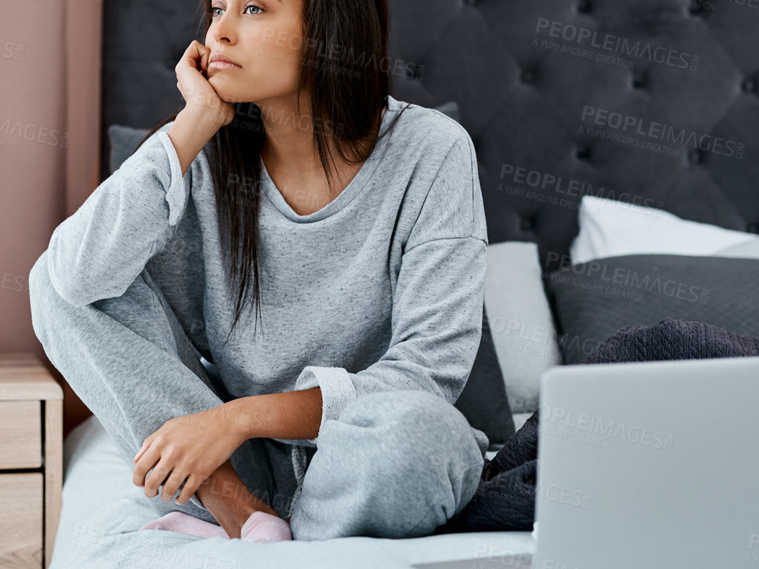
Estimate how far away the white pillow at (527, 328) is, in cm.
192.1
